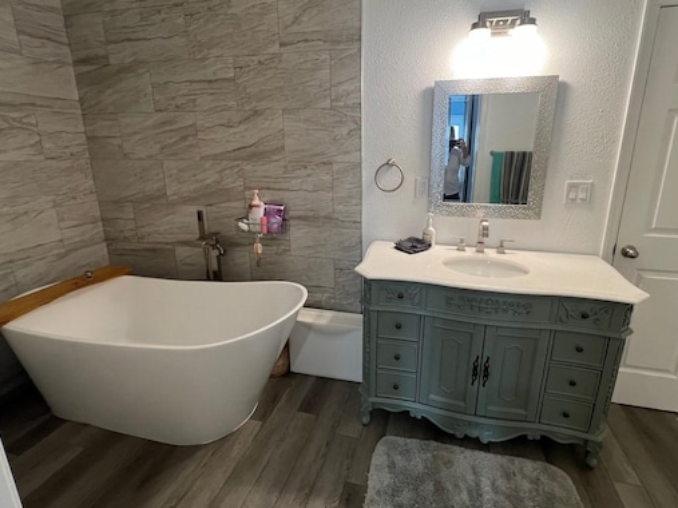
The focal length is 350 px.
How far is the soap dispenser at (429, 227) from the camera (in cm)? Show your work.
Endpoints: (431, 212), (428, 243)
Physical span ≈ 17.1 cm
Apparent span = √((431 − 428)² + (243 − 212)²) = 31 px
Depth = focal length × physical span / apparent span = 350 × 17.1 / 31 = 193.1 cm
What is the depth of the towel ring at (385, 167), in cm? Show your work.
Endpoints: (389, 158), (389, 193)
Physical span ≈ 19.9 cm
Apparent span = 193 − 158 = 35 px
Depth = focal length × physical span / apparent span = 350 × 19.9 / 35 = 199.0 cm
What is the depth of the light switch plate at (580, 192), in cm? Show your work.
Endpoints: (565, 191), (592, 191)
Physical span ≈ 13.8 cm
Apparent span = 592 − 565 = 27 px
Depth = focal length × physical span / apparent span = 350 × 13.8 / 27 = 178.9 cm
